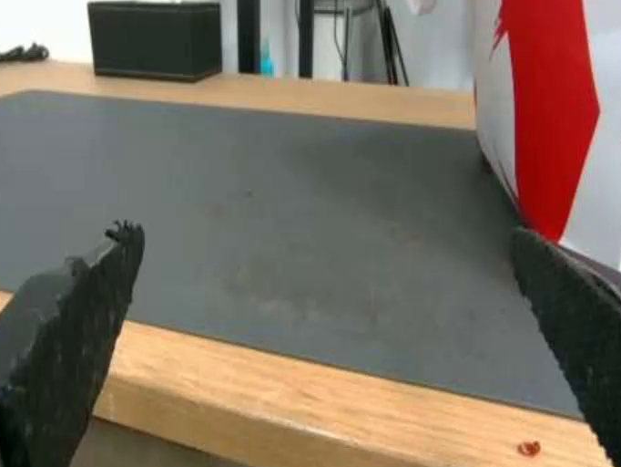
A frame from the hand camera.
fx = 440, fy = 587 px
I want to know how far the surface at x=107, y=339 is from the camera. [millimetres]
102 mm
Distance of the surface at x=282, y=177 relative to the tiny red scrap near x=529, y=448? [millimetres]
268 mm
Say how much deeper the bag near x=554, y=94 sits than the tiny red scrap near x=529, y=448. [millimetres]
56 mm
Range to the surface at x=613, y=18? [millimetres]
210 mm
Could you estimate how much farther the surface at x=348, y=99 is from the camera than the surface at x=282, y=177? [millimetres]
270 mm
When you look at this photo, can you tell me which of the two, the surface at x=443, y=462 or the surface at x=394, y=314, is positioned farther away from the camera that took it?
The surface at x=394, y=314
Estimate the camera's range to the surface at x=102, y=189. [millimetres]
369 mm
